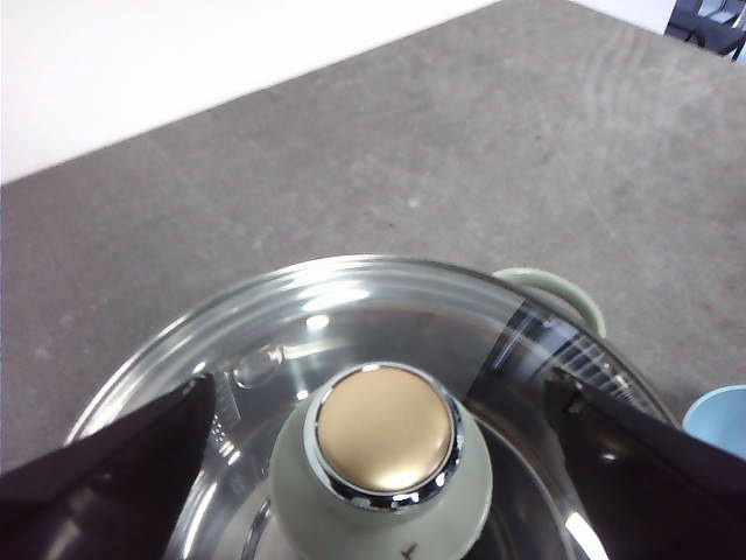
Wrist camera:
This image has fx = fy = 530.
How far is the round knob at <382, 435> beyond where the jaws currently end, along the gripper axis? ~0.014 m
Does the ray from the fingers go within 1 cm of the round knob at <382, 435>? no
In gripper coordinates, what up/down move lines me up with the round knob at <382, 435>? down: 0.025 m
